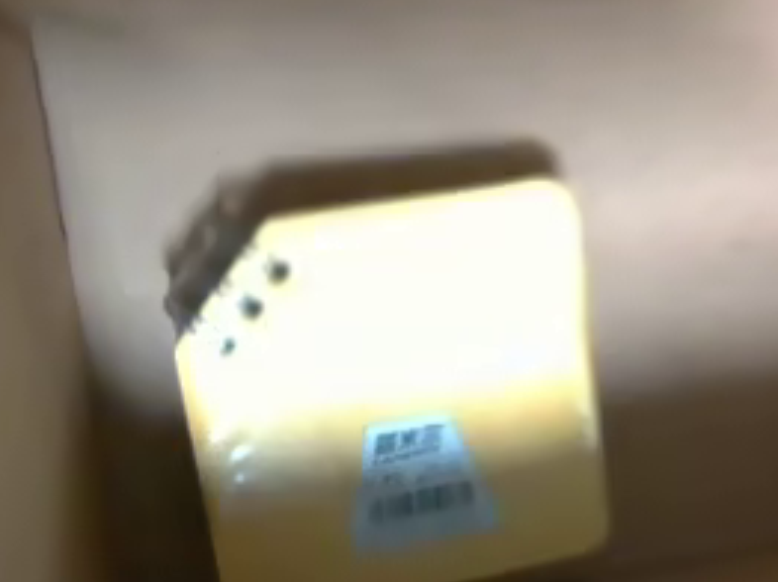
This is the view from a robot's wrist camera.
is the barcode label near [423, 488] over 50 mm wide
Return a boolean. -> False
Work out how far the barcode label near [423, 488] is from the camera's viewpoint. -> Roughly 19.6 cm.
